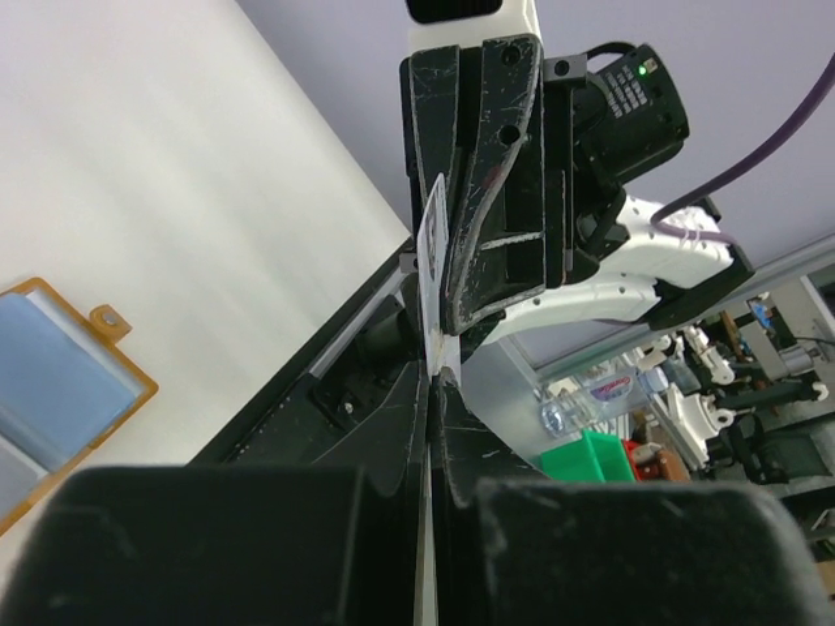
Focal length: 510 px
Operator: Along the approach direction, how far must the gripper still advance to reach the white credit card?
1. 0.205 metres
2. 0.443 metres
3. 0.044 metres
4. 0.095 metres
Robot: 3
